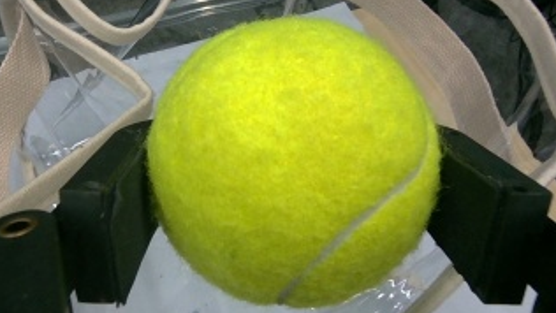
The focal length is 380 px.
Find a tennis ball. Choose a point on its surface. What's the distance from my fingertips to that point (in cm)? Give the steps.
Where the fingertips would meet: pixel (283, 144), depth ≈ 11.2 cm
Tennis ball: pixel (292, 148), depth ≈ 6.6 cm
Ahead = object depth − fingertip depth = 6.6 − 11.2 = -4.6 cm
Right of the fingertips ≈ -0.2 cm
Down from the fingertips ≈ -0.2 cm
Total distance = √(ahead² + right² + down²) = √((-4.6)² + (-0.2)² + (-0.2)²) = 4.6 cm
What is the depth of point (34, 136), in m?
0.321
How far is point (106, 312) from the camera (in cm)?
27.3
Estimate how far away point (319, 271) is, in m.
0.071
